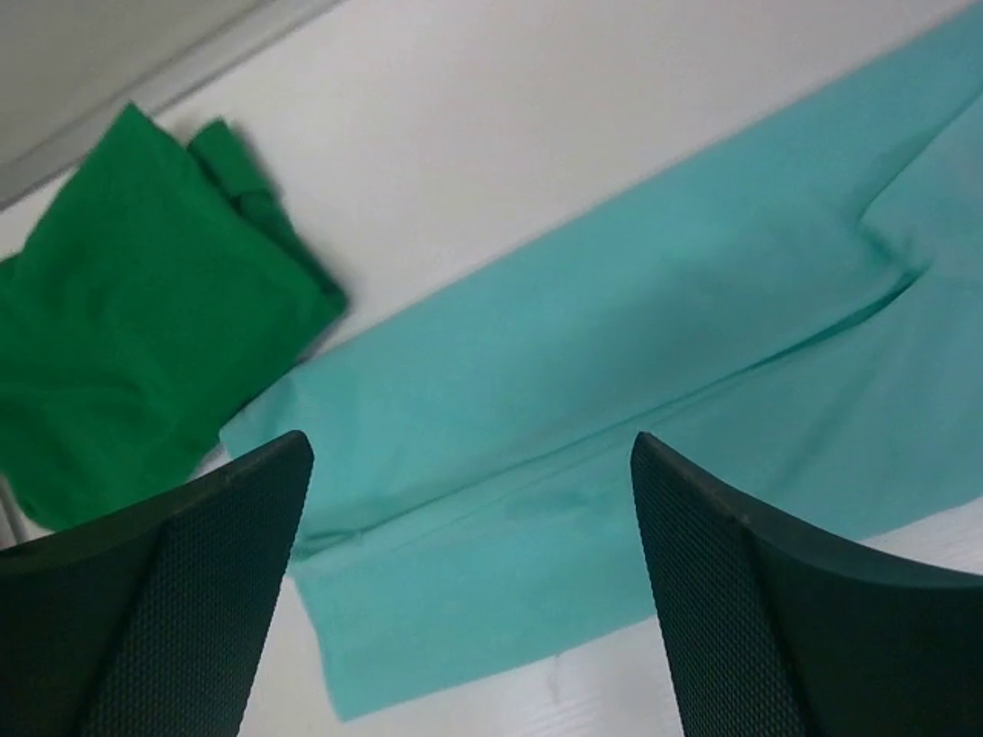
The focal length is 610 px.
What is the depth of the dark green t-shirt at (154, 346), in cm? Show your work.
True span ≈ 15.9 cm
Edge pixels: (34, 230), (229, 418)
Apparent span = √((229 - 34)² + (418 - 230)²) = 271 px
Depth = focal length · true span / apparent span = 610 · 15.9 / 271 = 35.8 cm
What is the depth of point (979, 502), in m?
0.29
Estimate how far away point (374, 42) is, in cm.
35.5
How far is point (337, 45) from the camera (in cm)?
36.1
